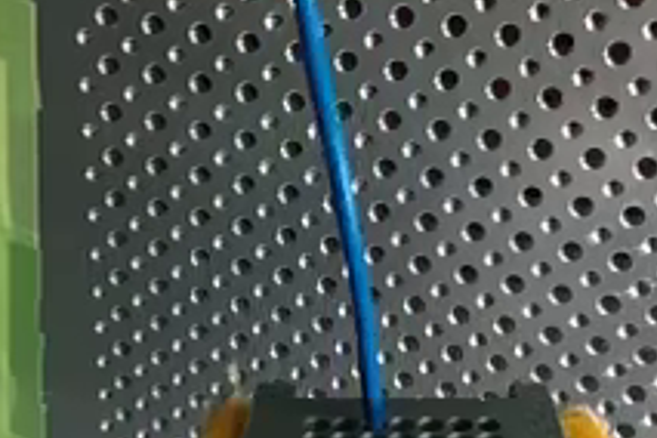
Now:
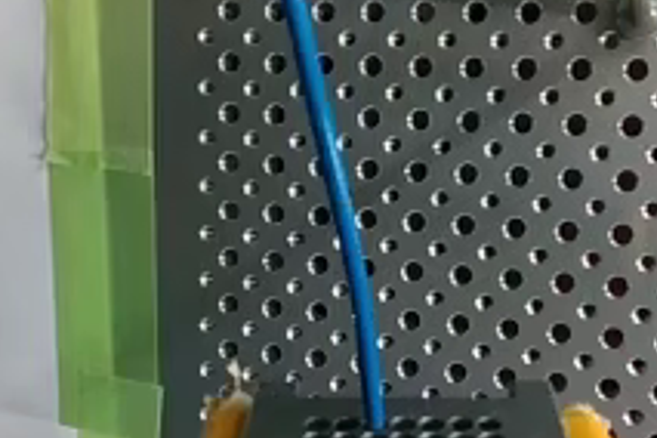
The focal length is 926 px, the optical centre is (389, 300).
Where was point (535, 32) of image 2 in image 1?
out of view
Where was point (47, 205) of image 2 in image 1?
out of view
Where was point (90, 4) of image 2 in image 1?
out of view
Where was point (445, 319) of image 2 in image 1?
out of view
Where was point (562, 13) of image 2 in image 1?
out of view
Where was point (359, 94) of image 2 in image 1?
out of view
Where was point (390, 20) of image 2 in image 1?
out of view
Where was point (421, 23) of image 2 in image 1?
out of view
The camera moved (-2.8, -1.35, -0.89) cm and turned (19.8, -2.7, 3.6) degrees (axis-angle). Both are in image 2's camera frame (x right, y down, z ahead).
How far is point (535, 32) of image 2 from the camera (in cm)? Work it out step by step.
Same point in image 1: out of view, so can't triangulate
Depth by eye ~ 34.5 cm
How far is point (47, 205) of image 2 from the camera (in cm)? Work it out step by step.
Same point in image 1: out of view, so can't triangulate
Depth by eye ~ 41.1 cm
